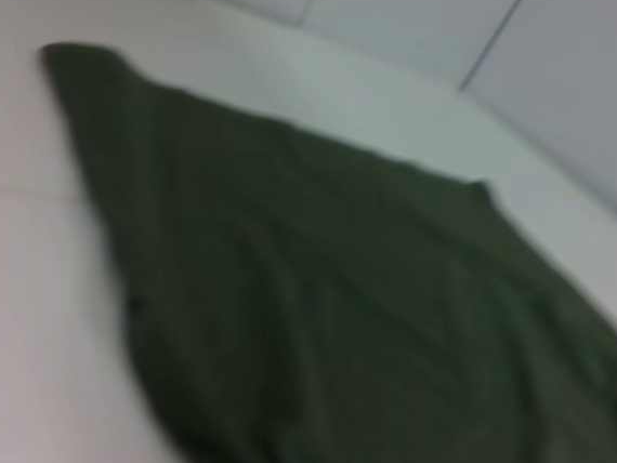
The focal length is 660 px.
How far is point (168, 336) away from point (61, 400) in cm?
6.4

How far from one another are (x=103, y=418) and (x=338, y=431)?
0.111 metres

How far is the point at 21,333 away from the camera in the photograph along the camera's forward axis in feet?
0.950

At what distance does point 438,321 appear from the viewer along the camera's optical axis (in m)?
0.475

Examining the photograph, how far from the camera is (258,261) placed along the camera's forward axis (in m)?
0.422

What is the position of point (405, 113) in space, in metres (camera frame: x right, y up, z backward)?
(0.138, 0.170, -0.946)

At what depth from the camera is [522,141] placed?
3.878 ft

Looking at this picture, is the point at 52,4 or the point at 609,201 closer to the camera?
the point at 52,4

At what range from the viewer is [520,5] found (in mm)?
1211

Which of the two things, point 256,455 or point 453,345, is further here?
point 453,345

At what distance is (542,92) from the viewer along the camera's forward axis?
3.839 feet

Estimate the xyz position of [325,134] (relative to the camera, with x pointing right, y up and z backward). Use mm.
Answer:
(18, 104, -706)

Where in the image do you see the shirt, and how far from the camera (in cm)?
[336, 313], 41.9 cm

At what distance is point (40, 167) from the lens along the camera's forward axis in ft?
1.314

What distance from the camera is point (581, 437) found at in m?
0.435

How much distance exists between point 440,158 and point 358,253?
1.245 ft

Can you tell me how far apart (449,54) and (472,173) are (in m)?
0.456

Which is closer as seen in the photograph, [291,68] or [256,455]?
[256,455]
